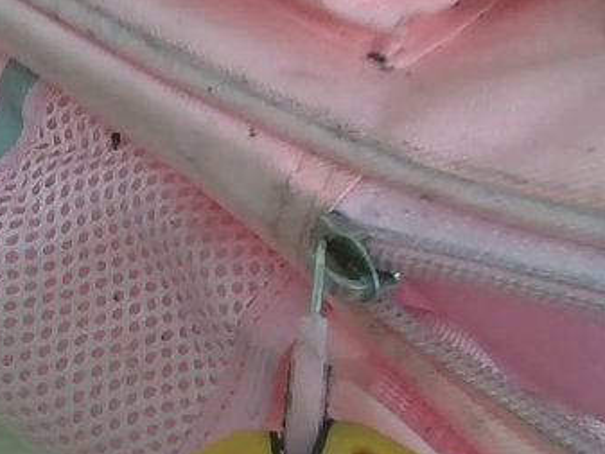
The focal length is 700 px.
Which of the surface at (341, 453) or the surface at (383, 60) is the shorter distance from the camera?
Answer: the surface at (341, 453)
Tell me how far into the scene the surface at (552, 291) sits, measured from the camera. (in meters) No need to be exact.
Answer: 0.09m
In this picture, how far from the camera is the surface at (596, 277) (meters)? No need to be exact.
Answer: 0.08m
